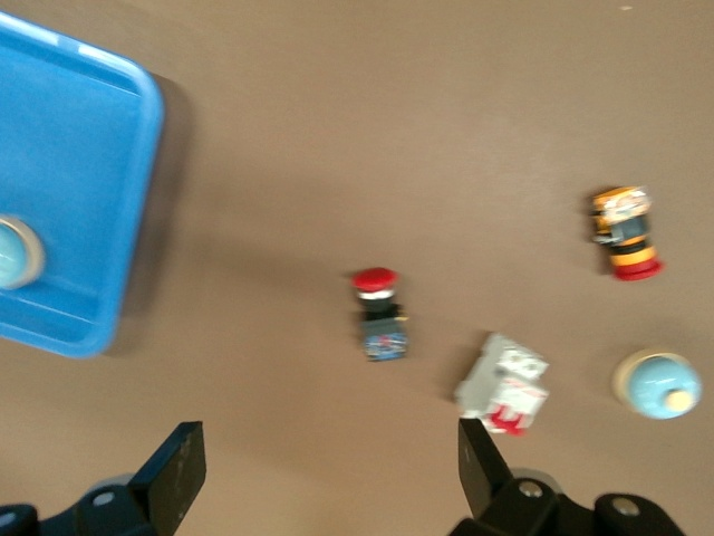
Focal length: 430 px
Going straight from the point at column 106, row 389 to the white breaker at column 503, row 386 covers 0.380 m.
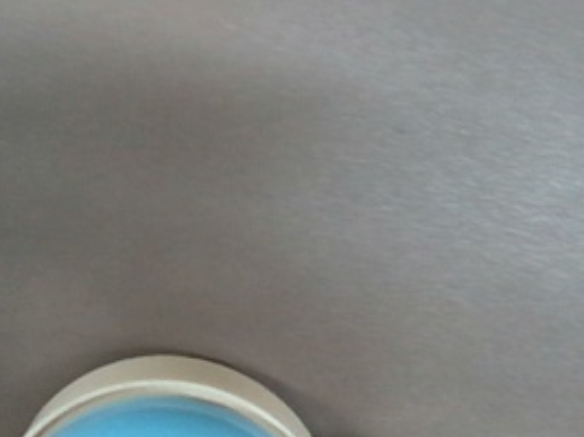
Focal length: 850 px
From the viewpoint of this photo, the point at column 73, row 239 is 0.157 m away.
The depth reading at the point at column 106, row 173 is 0.156 m.
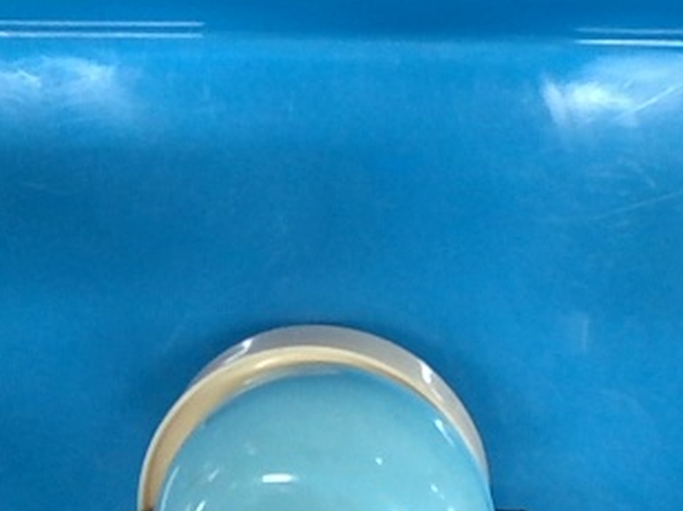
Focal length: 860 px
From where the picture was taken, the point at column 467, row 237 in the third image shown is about 0.164 m away.
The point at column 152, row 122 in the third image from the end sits 0.338 m from the camera.
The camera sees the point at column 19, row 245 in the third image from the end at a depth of 0.371 m.
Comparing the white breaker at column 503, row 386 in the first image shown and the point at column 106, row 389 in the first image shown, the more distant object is the point at column 106, row 389 in the first image shown.
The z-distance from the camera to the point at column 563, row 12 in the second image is 0.156 m.
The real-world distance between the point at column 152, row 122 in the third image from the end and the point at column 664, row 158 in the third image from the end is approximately 0.428 m.
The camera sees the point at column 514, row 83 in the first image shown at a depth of 0.357 m.
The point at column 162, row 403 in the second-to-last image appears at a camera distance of 0.140 m.
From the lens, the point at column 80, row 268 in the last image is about 0.174 m away.
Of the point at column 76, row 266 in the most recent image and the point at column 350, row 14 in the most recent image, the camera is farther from the point at column 76, row 266 in the most recent image.
